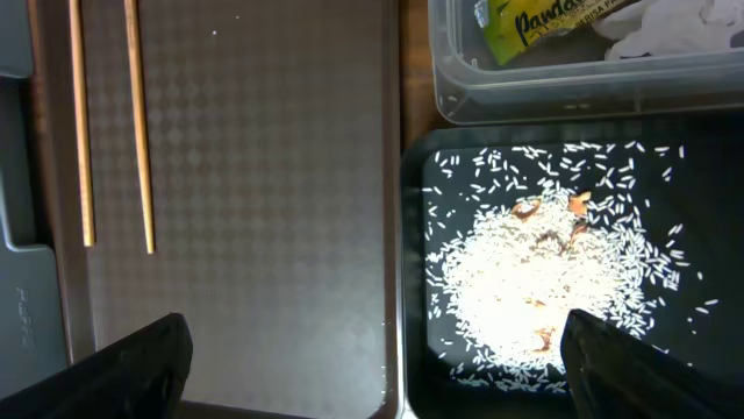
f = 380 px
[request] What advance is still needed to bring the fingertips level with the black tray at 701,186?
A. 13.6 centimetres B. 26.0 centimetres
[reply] A
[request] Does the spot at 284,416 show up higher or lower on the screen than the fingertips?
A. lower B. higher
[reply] A
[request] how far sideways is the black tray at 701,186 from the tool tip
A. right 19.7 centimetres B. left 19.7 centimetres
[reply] A
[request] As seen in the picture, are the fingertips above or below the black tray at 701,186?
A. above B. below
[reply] B
